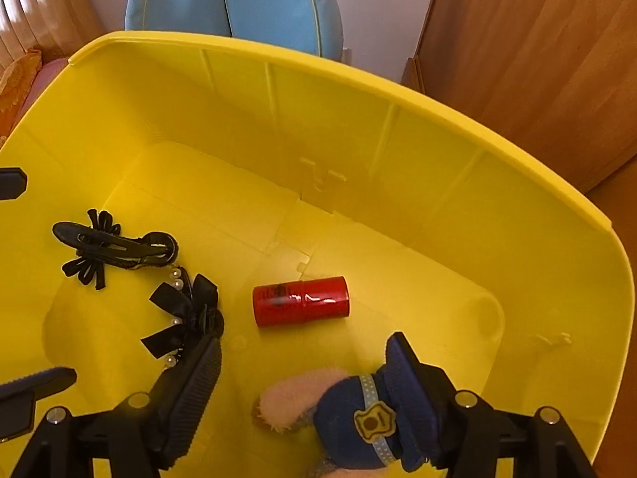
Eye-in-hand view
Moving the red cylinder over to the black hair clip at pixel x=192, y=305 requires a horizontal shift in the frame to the left.
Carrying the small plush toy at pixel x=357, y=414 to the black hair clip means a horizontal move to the left in the frame.
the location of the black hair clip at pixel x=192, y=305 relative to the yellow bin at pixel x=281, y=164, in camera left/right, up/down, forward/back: 0.050 m to the left, 0.088 m down and 0.026 m back
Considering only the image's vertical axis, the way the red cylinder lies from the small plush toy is up.
